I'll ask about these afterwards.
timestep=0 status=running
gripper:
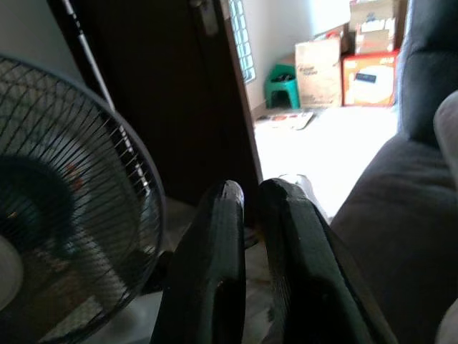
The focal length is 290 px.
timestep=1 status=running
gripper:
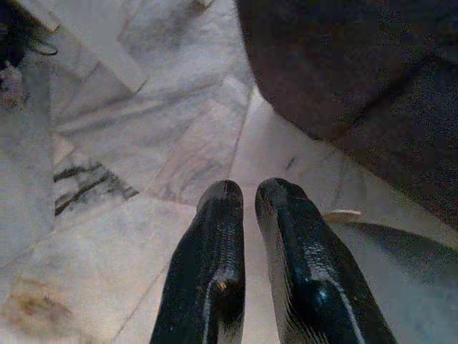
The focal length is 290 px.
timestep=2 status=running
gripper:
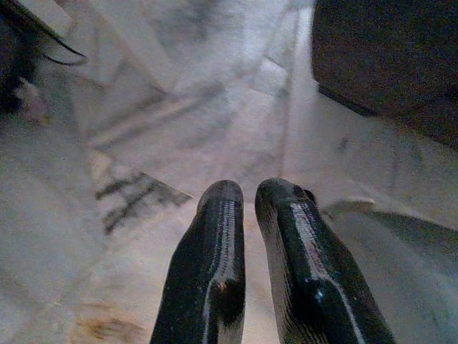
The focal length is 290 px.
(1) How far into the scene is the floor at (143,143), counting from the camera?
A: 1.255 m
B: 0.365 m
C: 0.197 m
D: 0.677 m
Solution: D
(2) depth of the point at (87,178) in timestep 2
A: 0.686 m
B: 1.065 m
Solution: A
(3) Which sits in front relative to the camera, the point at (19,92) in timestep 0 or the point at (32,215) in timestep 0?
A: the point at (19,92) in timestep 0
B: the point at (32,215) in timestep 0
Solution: A
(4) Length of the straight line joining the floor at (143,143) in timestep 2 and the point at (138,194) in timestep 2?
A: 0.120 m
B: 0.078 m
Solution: A
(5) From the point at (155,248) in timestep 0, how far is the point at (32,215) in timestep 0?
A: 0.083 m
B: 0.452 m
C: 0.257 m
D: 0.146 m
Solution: D
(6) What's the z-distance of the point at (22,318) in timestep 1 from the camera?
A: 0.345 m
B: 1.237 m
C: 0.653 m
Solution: C
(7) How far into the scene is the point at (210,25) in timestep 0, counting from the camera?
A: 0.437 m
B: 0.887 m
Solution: B
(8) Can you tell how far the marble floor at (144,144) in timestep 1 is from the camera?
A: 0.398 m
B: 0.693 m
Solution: B
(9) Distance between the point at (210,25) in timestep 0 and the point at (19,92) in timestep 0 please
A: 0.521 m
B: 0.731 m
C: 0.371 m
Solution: B
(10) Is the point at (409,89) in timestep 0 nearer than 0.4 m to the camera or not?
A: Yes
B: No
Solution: B
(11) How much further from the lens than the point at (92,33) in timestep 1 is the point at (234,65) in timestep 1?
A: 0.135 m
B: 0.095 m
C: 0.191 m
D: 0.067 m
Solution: C
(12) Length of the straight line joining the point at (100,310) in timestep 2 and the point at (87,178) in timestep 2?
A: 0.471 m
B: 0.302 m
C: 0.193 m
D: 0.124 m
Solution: B
